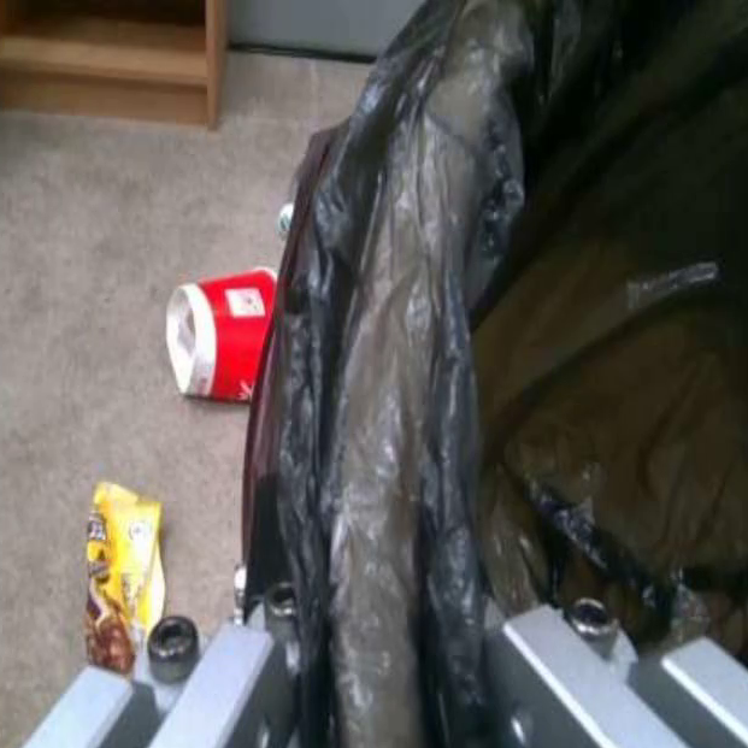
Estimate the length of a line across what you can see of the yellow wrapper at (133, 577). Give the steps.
Physical size ≈ 6.2 cm
Edge pixels: (88, 577), (162, 578)
Size in the image = sqrt((162 - 88)^2 + (578 - 577)^2) = 74 px
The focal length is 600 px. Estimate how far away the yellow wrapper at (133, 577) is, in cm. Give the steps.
Distance from the camera = focal length * physical size / size in the image = 600 * 6.2 / 74 = 50.3 cm
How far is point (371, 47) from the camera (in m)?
1.30
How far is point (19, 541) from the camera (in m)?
0.53
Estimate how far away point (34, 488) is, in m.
0.56
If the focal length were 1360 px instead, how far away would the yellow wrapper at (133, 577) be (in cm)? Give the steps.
Distance from the camera = focal length * physical size / size in the image = 1360 * 6.2 / 74 = 113.9 cm
